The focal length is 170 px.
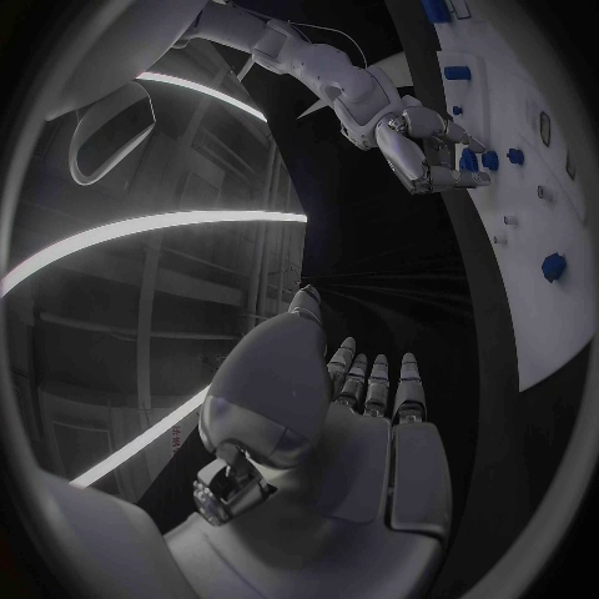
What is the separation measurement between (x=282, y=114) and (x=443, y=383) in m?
1.780

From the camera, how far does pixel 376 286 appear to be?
3.397 feet

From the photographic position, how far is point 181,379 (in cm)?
182.3

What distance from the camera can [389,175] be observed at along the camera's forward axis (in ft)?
3.443

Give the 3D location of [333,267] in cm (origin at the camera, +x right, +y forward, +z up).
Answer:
(25.3, 134.4, 20.5)

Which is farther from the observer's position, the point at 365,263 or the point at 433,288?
the point at 365,263

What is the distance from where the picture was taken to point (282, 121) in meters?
1.143

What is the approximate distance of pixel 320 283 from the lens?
4.380ft

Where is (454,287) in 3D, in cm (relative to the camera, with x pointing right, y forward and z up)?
(85.3, 72.8, 5.4)

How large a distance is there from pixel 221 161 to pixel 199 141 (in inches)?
16.40

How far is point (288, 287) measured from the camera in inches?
124.00

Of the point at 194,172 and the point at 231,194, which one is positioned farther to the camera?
the point at 231,194

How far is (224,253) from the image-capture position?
228.5cm

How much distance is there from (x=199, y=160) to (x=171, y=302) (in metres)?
1.531

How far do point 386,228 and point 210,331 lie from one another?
2253 millimetres

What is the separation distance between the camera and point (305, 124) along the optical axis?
109.2 cm

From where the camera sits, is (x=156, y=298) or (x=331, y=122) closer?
(x=331, y=122)

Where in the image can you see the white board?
[548,325]
